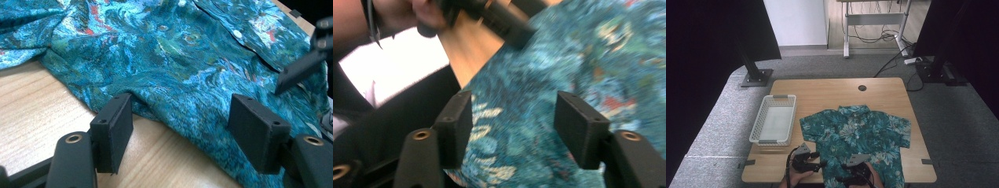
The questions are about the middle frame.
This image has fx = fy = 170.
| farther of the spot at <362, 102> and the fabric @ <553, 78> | spot at <362, 102> |
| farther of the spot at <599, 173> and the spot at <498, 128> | spot at <498, 128> |
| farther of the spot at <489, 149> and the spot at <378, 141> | spot at <378, 141> |
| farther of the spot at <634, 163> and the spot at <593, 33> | spot at <593, 33> |
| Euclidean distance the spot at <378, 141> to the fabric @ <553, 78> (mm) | 245 |
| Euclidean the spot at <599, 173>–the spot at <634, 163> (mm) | 39 |
